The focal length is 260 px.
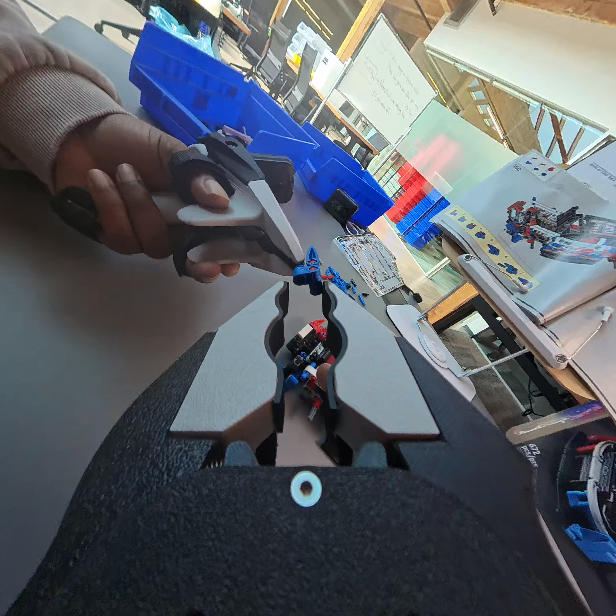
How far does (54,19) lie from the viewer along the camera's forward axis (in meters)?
1.840

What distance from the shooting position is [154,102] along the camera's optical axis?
1.289 feet

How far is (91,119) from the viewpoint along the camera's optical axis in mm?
169

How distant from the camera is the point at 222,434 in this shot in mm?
63

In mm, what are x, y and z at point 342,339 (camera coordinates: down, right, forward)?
(11, 13, 95)

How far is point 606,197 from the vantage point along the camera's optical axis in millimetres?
396

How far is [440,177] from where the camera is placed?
4354 mm

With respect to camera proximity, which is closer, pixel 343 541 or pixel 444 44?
pixel 343 541

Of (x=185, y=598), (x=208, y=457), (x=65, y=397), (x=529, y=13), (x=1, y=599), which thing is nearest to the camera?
(x=185, y=598)

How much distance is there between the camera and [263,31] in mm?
4184

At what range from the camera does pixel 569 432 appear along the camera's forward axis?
16.11 inches

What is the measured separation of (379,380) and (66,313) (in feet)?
0.690

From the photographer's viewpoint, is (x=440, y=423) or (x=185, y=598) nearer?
(x=185, y=598)

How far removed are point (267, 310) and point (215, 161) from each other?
137mm

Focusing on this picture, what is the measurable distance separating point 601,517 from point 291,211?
0.668 meters

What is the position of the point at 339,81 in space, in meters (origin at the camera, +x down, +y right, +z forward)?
(-2.161, 0.301, 2.464)

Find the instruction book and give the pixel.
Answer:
(533, 226)

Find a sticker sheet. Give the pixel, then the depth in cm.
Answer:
(370,263), 59.0 cm

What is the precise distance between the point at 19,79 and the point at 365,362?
0.888 ft
